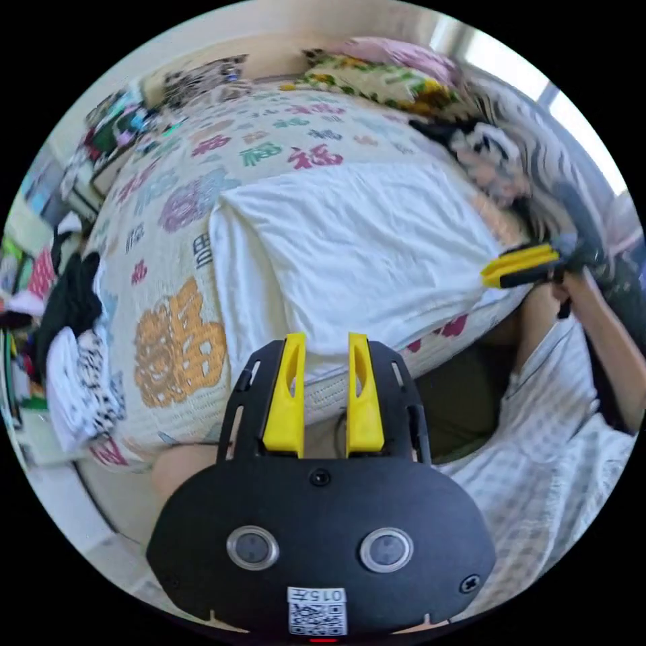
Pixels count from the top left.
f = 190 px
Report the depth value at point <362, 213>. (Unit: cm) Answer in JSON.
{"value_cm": 27.7}
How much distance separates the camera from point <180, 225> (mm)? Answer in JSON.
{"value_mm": 258}
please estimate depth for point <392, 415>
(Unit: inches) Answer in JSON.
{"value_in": 2.7}
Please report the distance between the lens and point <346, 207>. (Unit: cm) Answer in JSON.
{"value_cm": 27.7}
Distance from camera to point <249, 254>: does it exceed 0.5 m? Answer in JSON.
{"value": false}
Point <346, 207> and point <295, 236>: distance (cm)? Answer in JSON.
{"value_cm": 10.6}
